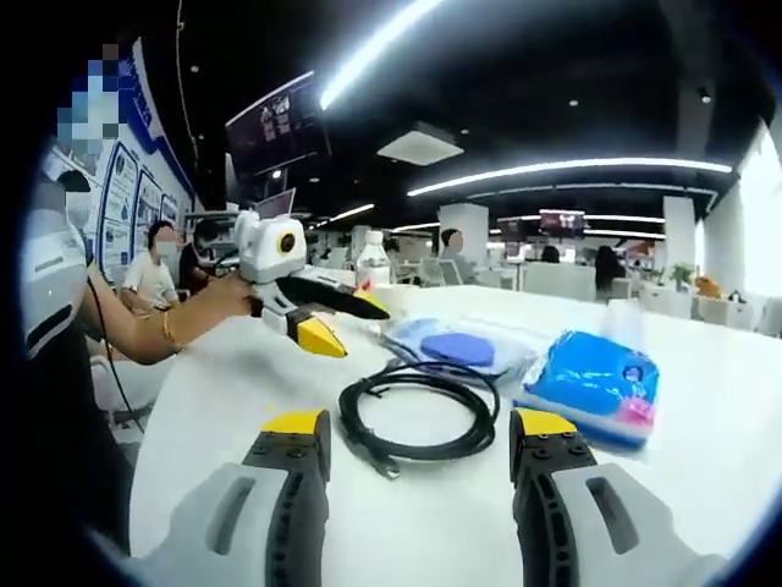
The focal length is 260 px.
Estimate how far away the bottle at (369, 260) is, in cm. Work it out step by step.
Physical size ~ 5.9 cm
Edge pixels: (357, 260), (389, 260)
Apparent size = 389 - 357 = 32 px
Depth = focal length * physical size / apparent size = 260 * 5.9 / 32 = 47.9 cm
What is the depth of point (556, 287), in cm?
145.4
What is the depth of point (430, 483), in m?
0.130
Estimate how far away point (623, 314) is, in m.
0.184
